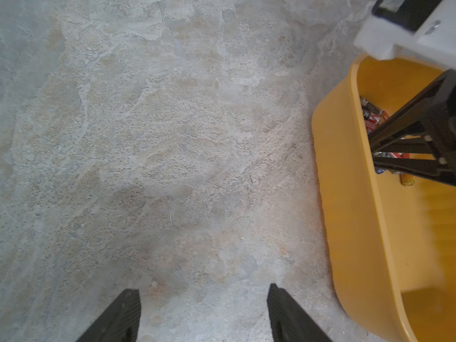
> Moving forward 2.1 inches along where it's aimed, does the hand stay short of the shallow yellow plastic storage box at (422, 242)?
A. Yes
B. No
A
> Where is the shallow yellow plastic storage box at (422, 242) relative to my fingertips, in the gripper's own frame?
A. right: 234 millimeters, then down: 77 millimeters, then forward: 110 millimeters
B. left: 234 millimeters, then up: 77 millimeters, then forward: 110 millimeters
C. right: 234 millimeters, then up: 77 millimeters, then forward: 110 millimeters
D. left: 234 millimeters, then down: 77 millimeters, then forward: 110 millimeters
A
